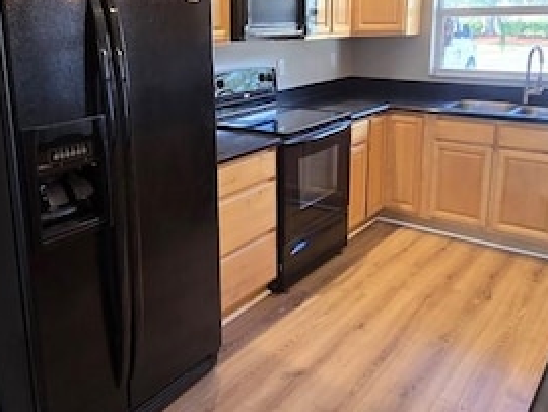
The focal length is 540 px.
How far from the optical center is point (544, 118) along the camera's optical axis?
10.5ft

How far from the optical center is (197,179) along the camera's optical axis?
81.3 inches

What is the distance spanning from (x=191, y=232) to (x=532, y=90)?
2.70 m

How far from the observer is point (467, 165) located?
3529 mm

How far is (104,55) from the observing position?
1.55 meters

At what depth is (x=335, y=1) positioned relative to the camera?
3.42 meters

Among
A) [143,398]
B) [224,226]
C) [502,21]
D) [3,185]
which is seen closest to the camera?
[3,185]

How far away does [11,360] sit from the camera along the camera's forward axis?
1.77 meters

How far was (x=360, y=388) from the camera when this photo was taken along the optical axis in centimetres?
235

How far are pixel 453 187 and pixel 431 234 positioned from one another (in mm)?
388

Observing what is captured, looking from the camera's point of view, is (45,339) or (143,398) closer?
(45,339)

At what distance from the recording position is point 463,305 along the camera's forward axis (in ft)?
9.77

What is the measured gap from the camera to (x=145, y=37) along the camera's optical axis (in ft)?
5.63

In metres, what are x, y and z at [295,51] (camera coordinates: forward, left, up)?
(3.66, -0.14, 1.09)

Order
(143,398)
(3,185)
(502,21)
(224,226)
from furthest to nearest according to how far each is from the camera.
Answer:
1. (502,21)
2. (224,226)
3. (143,398)
4. (3,185)

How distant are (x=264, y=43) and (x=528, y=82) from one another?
5.81 feet

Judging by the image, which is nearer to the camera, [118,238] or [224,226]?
[118,238]

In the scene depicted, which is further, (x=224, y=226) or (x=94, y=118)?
(x=224, y=226)

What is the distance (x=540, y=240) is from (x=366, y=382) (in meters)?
1.71

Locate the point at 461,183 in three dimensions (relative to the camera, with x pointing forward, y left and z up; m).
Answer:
(3.59, -1.18, 0.17)

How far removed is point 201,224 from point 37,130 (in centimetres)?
82

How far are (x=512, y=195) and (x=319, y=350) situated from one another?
1674 millimetres

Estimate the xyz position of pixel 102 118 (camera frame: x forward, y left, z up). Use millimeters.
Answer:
(1623, 536, 278)
